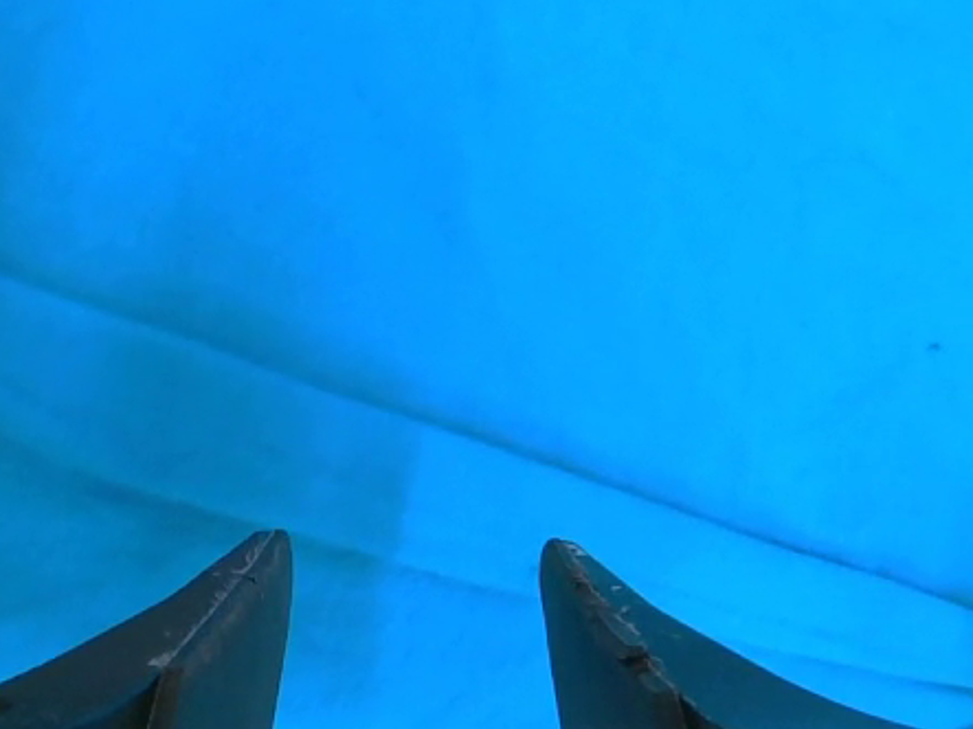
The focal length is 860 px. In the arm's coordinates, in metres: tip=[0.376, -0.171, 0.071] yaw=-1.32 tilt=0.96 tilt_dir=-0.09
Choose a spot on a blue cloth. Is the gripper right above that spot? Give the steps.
Blue cloth: at (427, 249)
Going straight down, the gripper lands at: (312, 541)
Offset right in the picture: about 0.028 m
Offset up in the picture: about 0.072 m
Picture right, in the arm's axes = (cos(yaw), sin(yaw)) = (cos(-1.32), sin(-1.32)) = (0.248, -0.969)
Picture up, in the arm's axes = (-sin(yaw), cos(yaw)) = (0.969, 0.248)
Move = offset right * picture right + offset up * picture up = 0.028 * (0.248, -0.969) + 0.072 * (0.969, 0.248) = (0.077, -0.009) m
Goal = tip + move = (0.376, -0.171) + (0.077, -0.009) = (0.453, -0.180) m
Length of the move = sqrt(0.077^2 + (-0.009)^2) = 0.078 m
Lined up (within 0.02 m)? 0.078 >= 0.02, so no
